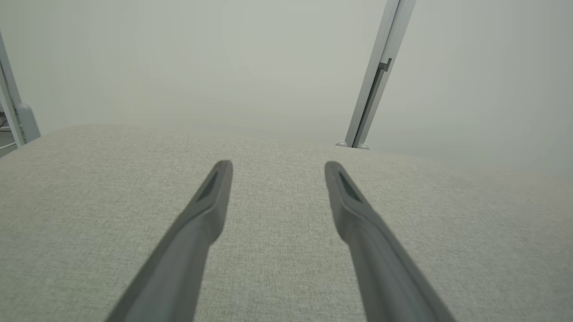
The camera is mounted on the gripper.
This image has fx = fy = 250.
> For this image, determine the depth of the point at (x=230, y=266). Give it in inches. Tell me briefly.
The camera sees the point at (x=230, y=266) at a depth of 8.4 inches.
> For this image, determine the depth of the point at (x=299, y=129). Give it in inches. Tell me briefly.
The camera sees the point at (x=299, y=129) at a depth of 29.3 inches.
> For this image, determine the depth of the point at (x=281, y=16). Give it in inches. Tell me briefly.
The camera sees the point at (x=281, y=16) at a depth of 23.0 inches.
> For this image, determine the depth of the point at (x=402, y=42). Give it in inches. Tell me briefly.
The camera sees the point at (x=402, y=42) at a depth of 24.6 inches.
> For this image, determine the depth of the point at (x=261, y=78). Give it in inches. Tell me briefly.
The camera sees the point at (x=261, y=78) at a depth of 26.1 inches.
